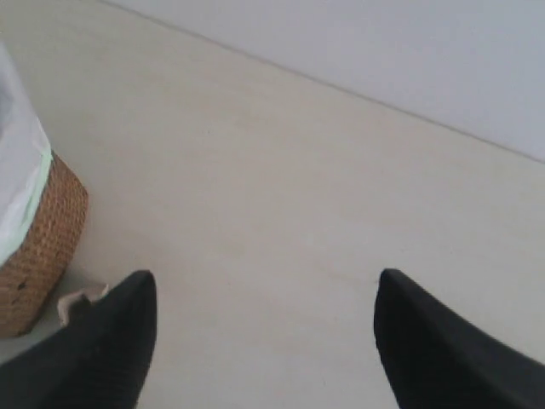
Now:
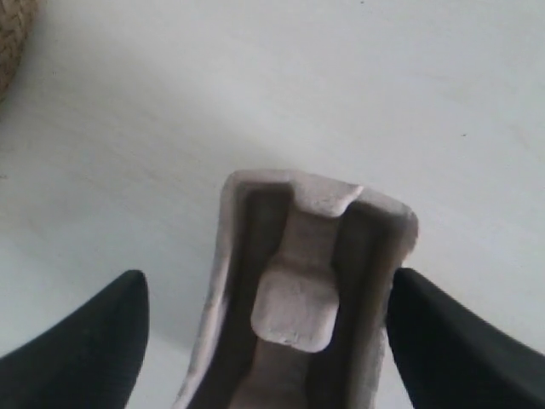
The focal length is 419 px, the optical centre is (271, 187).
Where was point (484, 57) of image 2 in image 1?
[267, 220]
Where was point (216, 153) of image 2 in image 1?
[170, 270]
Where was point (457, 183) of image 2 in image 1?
[265, 267]
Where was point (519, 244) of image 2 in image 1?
[289, 286]
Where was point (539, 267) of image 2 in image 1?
[298, 293]
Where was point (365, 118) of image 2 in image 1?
[228, 247]
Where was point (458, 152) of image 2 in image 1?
[263, 255]
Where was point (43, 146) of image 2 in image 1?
[90, 279]
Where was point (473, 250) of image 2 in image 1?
[274, 291]
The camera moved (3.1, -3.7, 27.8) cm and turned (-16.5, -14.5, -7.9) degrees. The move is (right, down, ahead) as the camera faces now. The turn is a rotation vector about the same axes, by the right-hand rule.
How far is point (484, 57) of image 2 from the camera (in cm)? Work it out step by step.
Same point in image 1: (267, 220)
Lens distortion: small
Without the rotation = (267, 220) rotated by (16.5, 14.5, 7.9) degrees = (380, 104)
Disparity in x = 380 − 484 = -104 px
Pixels from centre = 380 − 271 = 109 px
Depth = (focal length × move right − pixels from centre × move ahead) / disparity = (419 × 3.1 − 109 × 27.8) / (-104) = (1298.9 − 3030.2) / (-104) = -1731.3 / (-104) = 16.6 cm
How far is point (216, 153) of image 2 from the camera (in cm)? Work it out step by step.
Same point in image 1: (170, 270)
Lens distortion: small
Without the rotation = (170, 270) rotated by (16.5, 14.5, 7.9) degrees = (277, 140)
Disparity in x = 277 − 216 = 61 px
Pixels from centre = 277 − 271 = 6 px
Depth = (focal length × move right − pixels from centre × move ahead) / disparity = (419 × 3.1 − 6 × 27.8) / 61 = (1298.9 − 166.8) / 61 = 1132.1 / 61 = 18.6 cm
